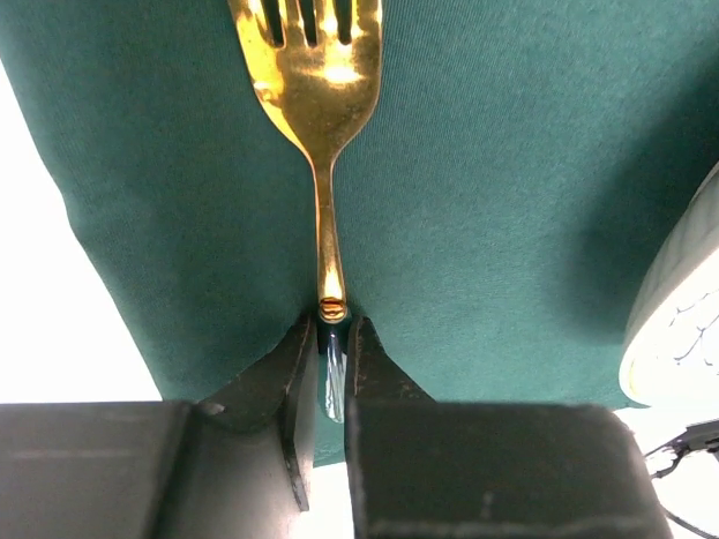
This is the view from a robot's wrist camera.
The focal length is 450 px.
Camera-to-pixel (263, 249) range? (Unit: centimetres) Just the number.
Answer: 12
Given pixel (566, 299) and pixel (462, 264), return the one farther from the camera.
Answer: pixel (566, 299)
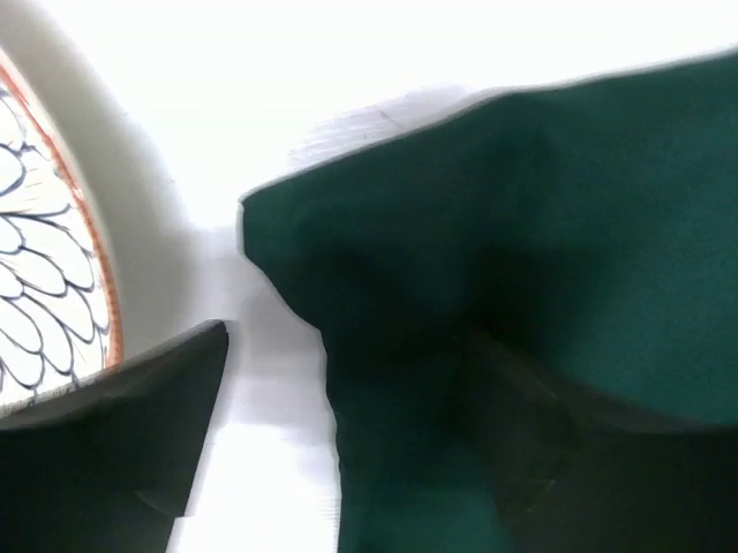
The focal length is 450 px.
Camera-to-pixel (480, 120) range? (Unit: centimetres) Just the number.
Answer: 11
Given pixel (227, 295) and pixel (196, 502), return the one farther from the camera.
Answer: pixel (227, 295)
